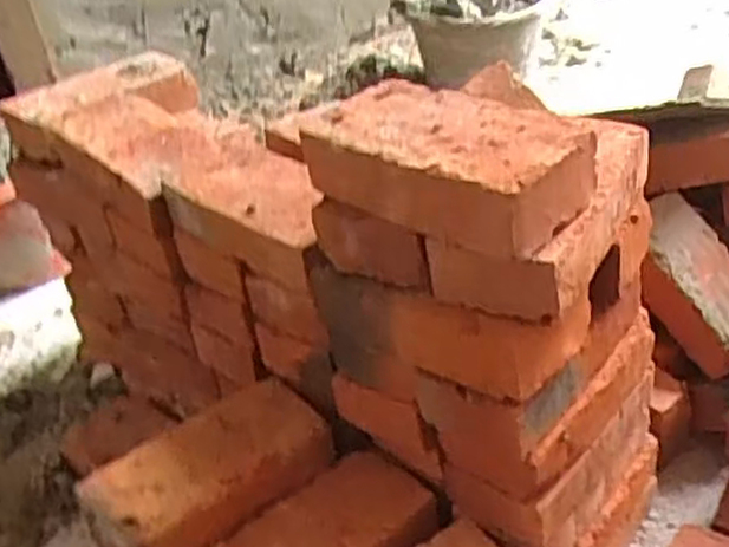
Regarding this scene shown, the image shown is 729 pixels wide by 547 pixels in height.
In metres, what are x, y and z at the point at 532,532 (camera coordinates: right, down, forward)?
(0.107, 0.164, 0.548)

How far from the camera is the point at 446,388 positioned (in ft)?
1.70

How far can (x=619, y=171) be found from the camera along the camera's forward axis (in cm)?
50.2

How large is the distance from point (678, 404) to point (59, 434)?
0.57m

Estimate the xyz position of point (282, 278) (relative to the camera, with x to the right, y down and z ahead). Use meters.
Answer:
(-0.054, 0.003, 0.608)

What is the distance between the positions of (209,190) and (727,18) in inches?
48.58

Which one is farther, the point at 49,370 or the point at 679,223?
the point at 49,370

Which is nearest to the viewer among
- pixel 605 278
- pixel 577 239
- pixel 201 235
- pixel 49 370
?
pixel 577 239

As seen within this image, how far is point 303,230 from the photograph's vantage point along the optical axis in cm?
58.1

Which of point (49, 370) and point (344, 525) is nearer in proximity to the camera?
point (344, 525)

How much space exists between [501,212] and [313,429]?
26.9cm

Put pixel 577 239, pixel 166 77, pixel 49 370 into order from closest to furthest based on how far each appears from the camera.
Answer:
pixel 577 239 < pixel 166 77 < pixel 49 370

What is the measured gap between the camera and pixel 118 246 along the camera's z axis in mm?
738

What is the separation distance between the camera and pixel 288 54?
141.5cm

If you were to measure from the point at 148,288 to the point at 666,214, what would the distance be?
1.465 ft

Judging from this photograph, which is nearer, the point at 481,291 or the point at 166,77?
the point at 481,291

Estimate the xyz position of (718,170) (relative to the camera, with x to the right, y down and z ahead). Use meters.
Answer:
(0.320, -0.093, 0.761)

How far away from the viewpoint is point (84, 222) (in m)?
0.78

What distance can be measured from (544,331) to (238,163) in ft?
0.95

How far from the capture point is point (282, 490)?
0.62 metres

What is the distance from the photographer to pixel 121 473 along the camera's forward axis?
23.81 inches

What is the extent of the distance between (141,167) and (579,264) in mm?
367

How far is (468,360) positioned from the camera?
0.49m
